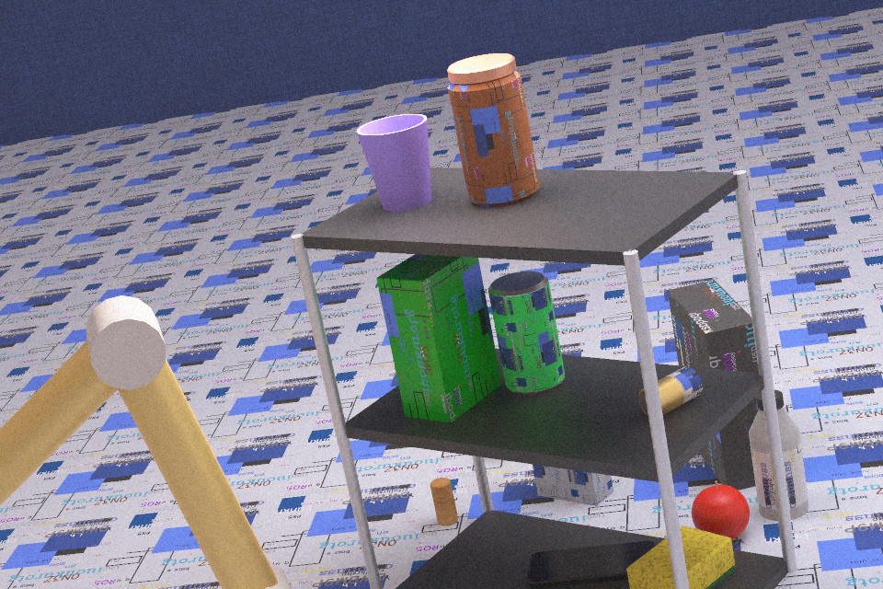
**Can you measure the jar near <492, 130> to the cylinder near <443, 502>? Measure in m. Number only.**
0.57

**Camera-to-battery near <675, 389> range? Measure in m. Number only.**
1.70

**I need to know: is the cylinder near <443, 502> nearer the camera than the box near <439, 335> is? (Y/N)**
N

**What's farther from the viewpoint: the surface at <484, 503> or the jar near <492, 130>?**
surface at <484, 503>

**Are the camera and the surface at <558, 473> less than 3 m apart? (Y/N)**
Y

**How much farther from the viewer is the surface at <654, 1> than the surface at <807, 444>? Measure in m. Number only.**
2.27

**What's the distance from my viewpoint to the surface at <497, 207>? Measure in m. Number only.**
1.73

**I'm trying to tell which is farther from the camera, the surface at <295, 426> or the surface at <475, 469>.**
surface at <295, 426>

